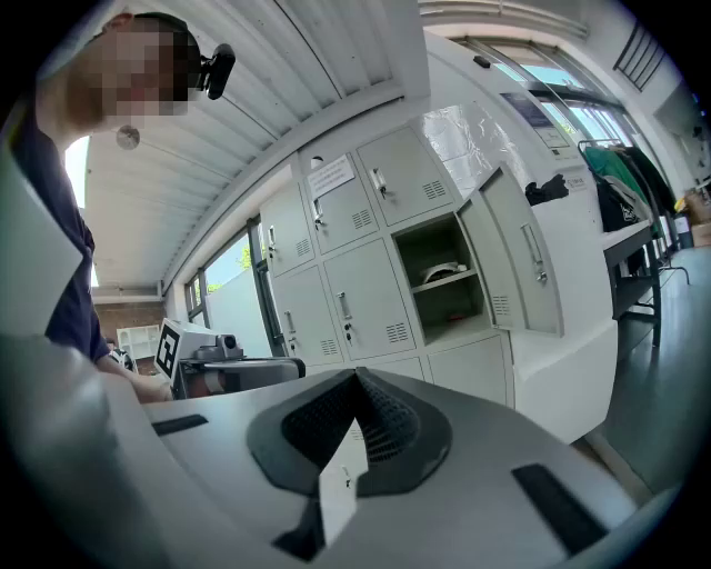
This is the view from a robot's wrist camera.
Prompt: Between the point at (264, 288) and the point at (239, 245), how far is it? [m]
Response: 0.90 m

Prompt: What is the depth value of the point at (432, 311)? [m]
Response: Approximately 0.88 m.

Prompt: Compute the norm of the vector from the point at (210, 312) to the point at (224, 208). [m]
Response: That's roughly 1.87 m.

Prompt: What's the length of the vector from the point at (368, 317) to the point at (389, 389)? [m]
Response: That's roughly 0.54 m.

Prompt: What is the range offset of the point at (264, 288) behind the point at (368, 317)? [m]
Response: I'd say 1.22 m.

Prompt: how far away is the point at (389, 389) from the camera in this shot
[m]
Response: 0.08 m, roughly.

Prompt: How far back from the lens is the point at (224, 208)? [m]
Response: 1.68 m, roughly.

